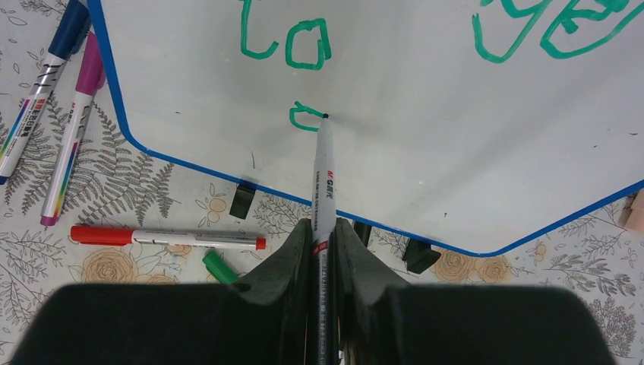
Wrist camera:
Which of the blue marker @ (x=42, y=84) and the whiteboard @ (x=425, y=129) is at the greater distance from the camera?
blue marker
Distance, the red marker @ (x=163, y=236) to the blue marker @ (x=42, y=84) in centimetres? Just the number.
13.4
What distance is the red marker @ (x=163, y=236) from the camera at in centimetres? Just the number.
24.9
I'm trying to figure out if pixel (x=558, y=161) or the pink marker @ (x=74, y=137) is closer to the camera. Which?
pixel (x=558, y=161)
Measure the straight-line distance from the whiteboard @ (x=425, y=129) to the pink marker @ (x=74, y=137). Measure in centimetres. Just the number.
24.0
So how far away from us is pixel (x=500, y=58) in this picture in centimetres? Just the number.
14.4
